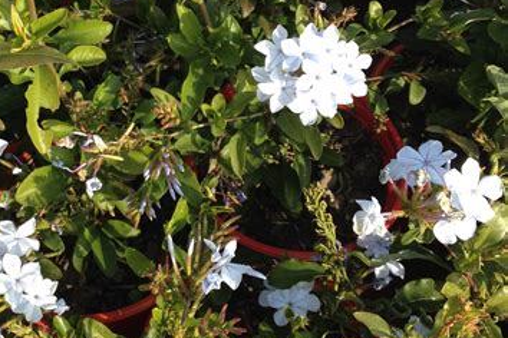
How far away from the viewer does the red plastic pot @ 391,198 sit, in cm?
79.2 cm.

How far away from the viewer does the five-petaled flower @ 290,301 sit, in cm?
73.9 cm.

